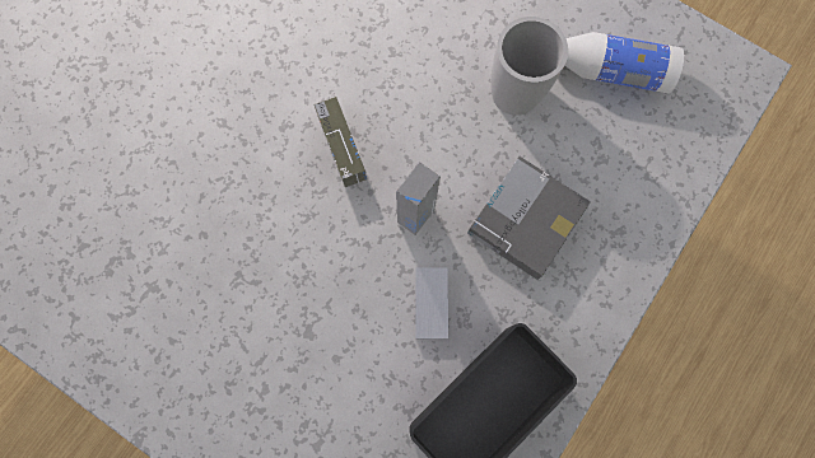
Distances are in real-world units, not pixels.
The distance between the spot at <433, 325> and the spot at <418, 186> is 6.4 inches.
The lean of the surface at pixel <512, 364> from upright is 90°.
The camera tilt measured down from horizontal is 77°.
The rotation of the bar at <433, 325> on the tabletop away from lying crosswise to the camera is 90°.
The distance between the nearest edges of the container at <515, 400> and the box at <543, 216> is 2.2 inches.
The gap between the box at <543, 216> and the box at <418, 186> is 1.7 inches.
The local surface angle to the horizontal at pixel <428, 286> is 0°.
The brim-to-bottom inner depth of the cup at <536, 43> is 4.0 inches.
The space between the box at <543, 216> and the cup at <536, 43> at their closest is 2.1 inches.
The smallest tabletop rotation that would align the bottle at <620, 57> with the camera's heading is 80°.
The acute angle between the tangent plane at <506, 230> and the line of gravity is 90°.
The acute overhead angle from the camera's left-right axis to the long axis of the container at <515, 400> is 44°.
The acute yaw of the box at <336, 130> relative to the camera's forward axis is 22°.
